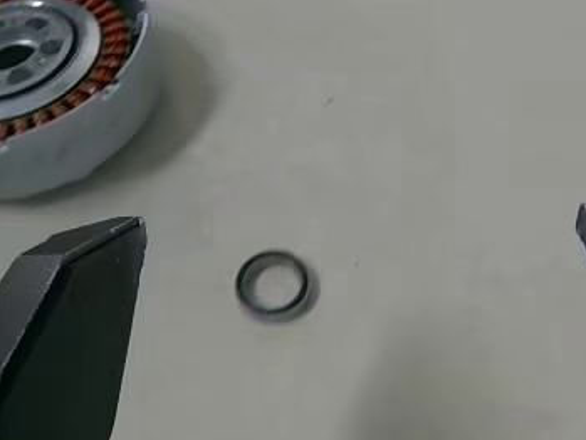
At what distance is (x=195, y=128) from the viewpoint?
8.84 inches

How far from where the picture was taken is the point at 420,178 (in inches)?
8.07

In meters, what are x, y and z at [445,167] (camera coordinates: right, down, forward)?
(0.048, -0.017, 0.207)

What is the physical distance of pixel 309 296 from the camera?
0.184 meters

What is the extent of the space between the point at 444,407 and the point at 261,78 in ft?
0.426

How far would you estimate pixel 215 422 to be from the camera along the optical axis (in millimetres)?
165

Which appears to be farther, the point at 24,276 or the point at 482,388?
the point at 482,388

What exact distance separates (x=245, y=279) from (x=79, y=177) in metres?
0.062

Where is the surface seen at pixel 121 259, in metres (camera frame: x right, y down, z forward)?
(-0.024, 0.005, 0.094)

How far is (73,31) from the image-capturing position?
21.2 centimetres

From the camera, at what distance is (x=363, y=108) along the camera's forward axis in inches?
8.82

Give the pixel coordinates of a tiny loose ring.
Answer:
[272,286]

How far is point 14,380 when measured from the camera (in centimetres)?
6.3

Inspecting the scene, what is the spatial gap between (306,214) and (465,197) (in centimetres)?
4.8

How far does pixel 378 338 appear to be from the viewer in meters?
0.175

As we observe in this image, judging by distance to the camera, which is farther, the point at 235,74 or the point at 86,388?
the point at 235,74

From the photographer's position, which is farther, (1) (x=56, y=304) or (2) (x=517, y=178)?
(2) (x=517, y=178)

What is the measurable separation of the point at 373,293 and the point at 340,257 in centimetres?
1.4
